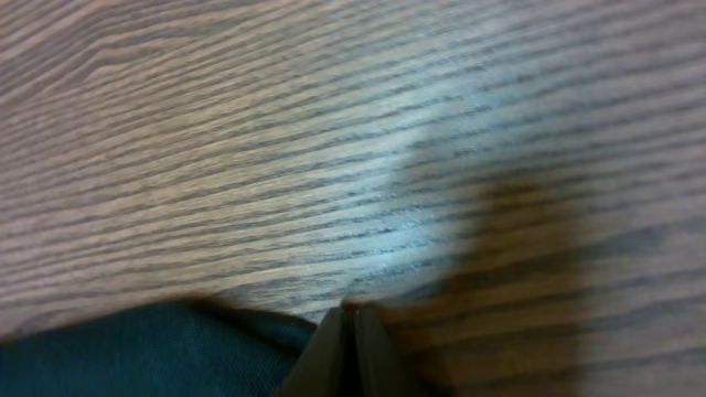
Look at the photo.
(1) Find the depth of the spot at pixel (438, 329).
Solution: 0.094m.
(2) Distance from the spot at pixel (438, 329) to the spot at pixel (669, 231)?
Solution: 0.058m.
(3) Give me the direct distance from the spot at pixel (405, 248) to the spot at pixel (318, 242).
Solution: 0.025m.
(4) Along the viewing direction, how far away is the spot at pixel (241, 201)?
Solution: 0.110m.
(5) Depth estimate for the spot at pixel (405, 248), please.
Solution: 0.096m.
